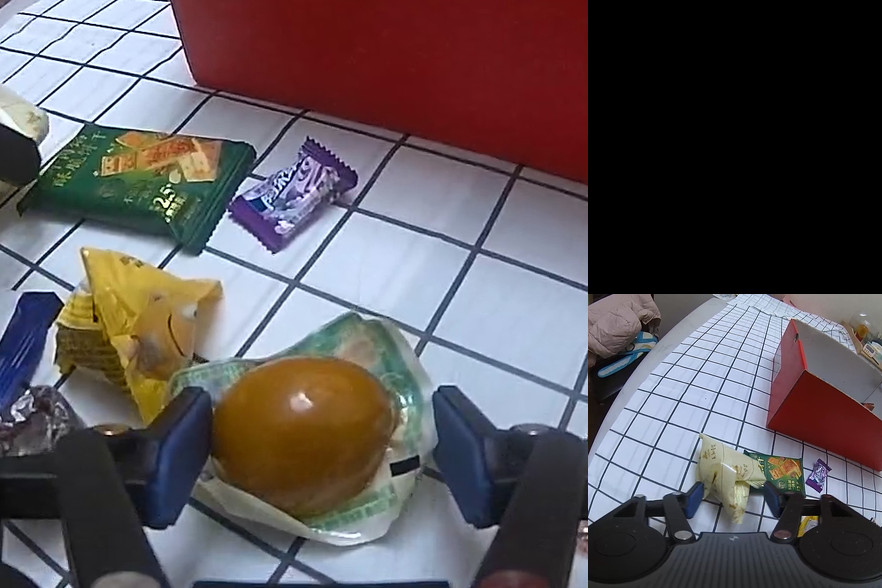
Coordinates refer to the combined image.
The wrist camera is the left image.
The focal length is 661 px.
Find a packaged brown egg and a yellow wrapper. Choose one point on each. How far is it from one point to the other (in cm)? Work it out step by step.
Packaged brown egg: at (304, 437), depth ~ 12.5 cm
Yellow wrapper: at (139, 326), depth ~ 16.3 cm
Offset in the image plane ~ 4.6 cm
Depth offset = 16.3 - 12.5 = 3.8 cm
Distance = sqrt(offset in the image plane**2 + depth offset**2) = sqrt(4.6**2 + 3.8**2) = 6.0 cm
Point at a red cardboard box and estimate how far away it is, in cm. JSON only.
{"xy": [523, 34], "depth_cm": 19.4}
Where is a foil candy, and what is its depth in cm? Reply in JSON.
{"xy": [33, 419], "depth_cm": 15.3}
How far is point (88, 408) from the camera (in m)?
0.189
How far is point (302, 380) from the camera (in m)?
0.130
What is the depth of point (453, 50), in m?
0.214
